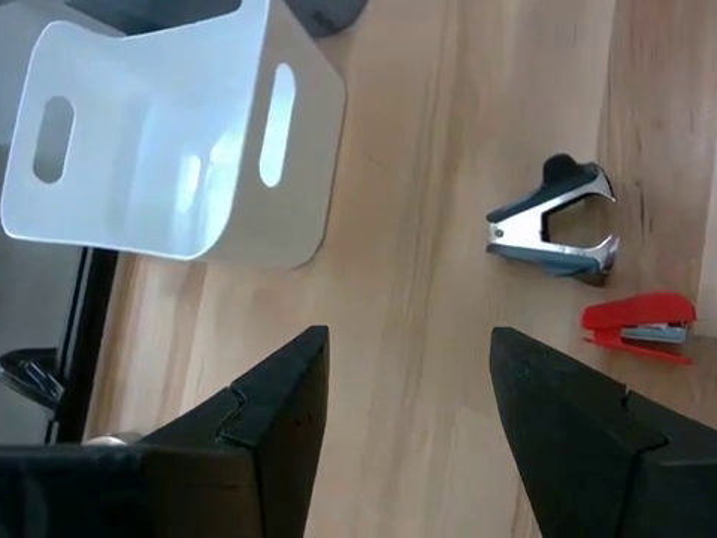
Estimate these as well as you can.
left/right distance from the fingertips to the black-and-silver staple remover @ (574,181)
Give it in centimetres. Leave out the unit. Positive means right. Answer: 7.2
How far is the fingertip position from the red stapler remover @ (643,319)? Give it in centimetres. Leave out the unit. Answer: 12.0
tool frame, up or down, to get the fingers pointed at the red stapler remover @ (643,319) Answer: down
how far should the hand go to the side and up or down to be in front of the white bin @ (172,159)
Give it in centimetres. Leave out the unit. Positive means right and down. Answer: -15.1, -1.4
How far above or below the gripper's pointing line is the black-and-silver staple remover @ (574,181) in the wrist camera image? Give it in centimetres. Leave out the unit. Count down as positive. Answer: -2.4
